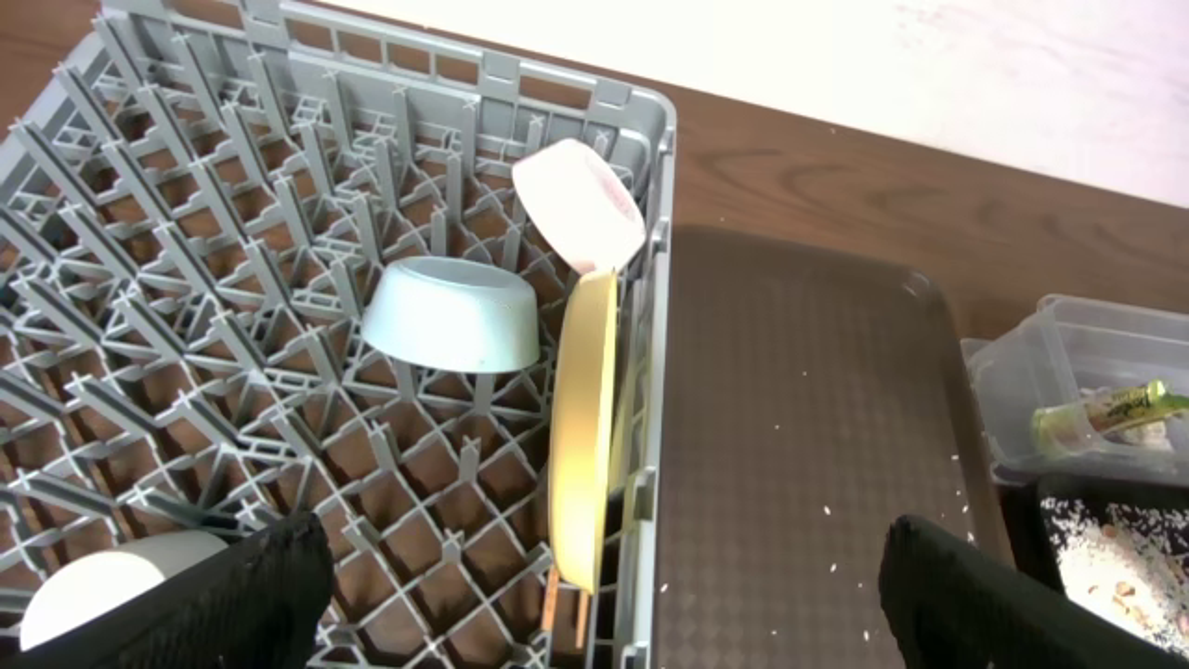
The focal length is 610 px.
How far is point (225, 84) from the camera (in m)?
0.52
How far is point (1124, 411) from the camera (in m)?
0.53
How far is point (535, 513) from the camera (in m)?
0.42
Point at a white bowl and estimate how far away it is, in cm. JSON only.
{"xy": [452, 309], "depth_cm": 35.5}
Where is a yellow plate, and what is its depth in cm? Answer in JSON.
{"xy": [584, 387], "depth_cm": 27.7}
